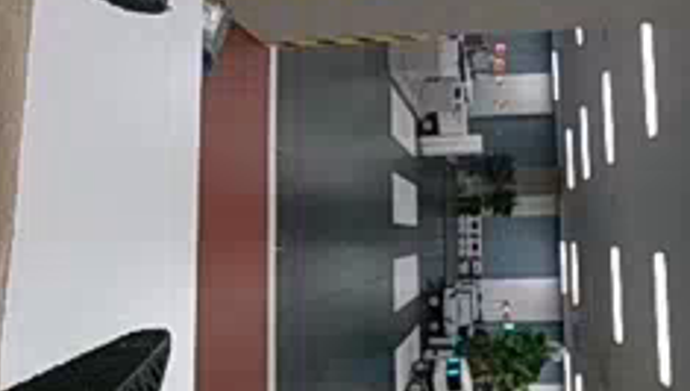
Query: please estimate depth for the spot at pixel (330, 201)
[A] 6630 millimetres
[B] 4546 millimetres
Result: B
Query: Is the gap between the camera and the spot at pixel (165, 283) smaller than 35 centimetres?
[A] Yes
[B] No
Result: B
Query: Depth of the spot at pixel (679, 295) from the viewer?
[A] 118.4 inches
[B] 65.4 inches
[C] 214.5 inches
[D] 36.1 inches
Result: C
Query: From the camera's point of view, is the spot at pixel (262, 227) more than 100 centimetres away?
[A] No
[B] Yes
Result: B
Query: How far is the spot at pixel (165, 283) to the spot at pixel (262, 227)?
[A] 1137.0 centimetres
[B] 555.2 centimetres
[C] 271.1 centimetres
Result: C
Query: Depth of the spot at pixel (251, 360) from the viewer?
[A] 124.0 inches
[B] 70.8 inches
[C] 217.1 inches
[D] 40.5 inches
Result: A
